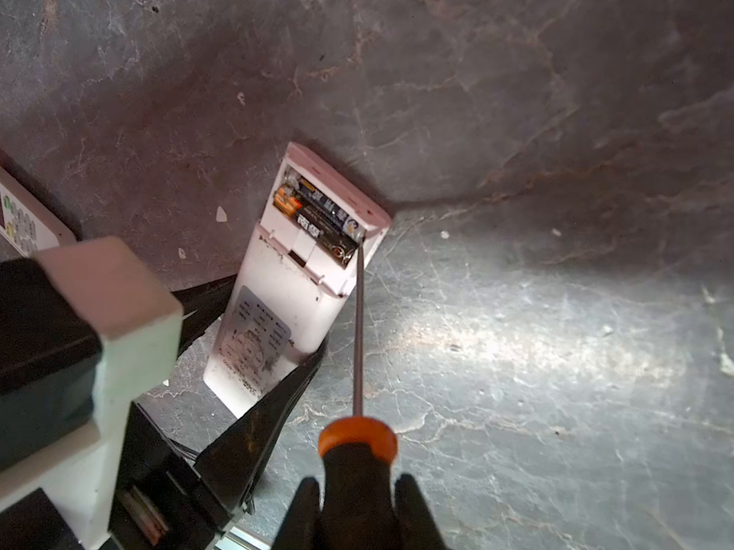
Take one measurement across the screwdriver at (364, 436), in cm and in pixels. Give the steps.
Physical size ≈ 1.9 cm
Endpoints: (319, 436), (396, 437)
Size in the image = √((396 − 319)² + (437 − 436)²) = 77 px
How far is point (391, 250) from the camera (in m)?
0.163
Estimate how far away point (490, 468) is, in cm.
16.9
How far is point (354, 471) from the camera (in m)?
0.084
